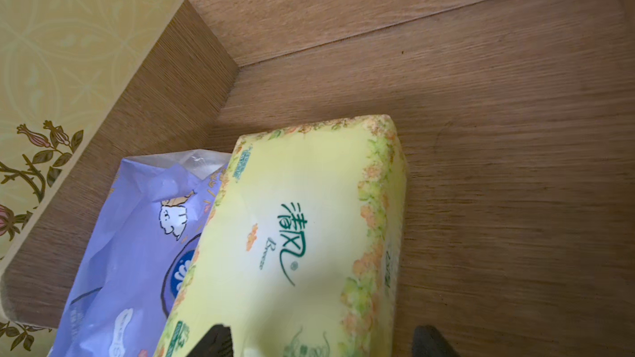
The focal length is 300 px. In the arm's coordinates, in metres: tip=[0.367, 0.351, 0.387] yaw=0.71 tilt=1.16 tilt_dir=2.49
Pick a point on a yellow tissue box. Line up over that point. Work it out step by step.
Yellow tissue box: pixel (291, 276)
Going straight down, the gripper lands at: (319, 341)
Error right in the image ≈ -0.011 m
Error up in the image ≈ 0.020 m
Image right, in the arm's axes = (cos(yaw), sin(yaw)) = (cos(0.71), sin(0.71)) = (0.758, 0.652)
Image up, in the arm's axes = (-sin(yaw), cos(yaw)) = (-0.652, 0.758)
Move = error right × image right + error up × image up = -0.011 × (0.758, 0.652) + 0.020 × (-0.652, 0.758) = (-0.021, 0.008) m
Goal = tip + move = (0.367, 0.351) + (-0.021, 0.008) = (0.346, 0.359) m
Distance to move = √((-0.021)² + 0.008²) = 0.022 m
Lined up before the move (within 0.02 m)? 0.022 ≥ 0.02, so no
